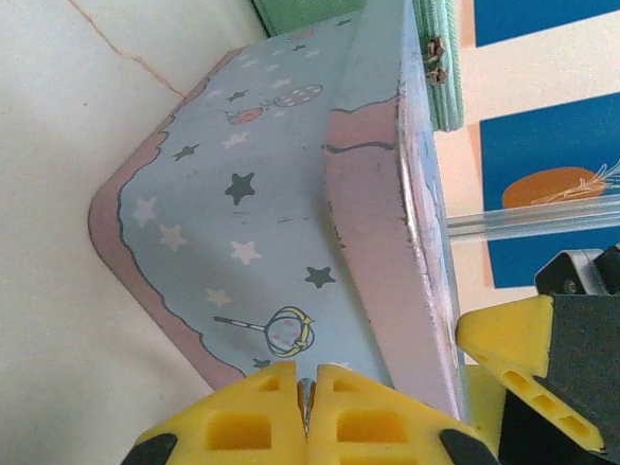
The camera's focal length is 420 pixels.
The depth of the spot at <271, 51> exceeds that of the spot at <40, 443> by 76 millimeters.
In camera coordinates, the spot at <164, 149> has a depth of 106 millimeters.
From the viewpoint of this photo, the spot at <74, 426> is 86 millimeters away.
